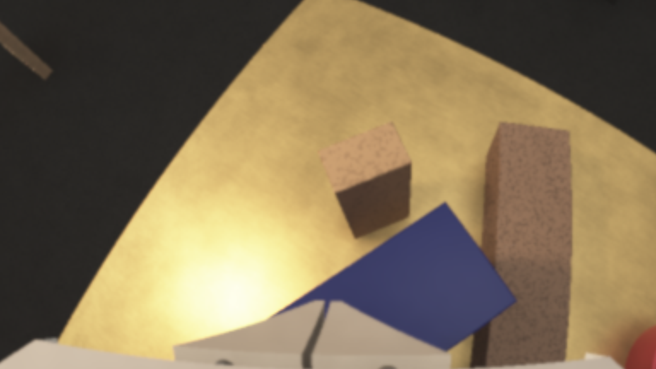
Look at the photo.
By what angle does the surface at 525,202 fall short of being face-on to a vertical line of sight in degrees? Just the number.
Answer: 0
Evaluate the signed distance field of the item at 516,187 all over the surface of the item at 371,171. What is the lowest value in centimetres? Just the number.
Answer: 7
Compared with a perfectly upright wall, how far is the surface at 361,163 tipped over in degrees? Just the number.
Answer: 90
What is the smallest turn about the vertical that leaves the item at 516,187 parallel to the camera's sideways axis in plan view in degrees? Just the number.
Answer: 81
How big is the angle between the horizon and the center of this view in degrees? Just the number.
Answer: 68
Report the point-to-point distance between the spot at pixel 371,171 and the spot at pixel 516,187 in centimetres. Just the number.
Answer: 13
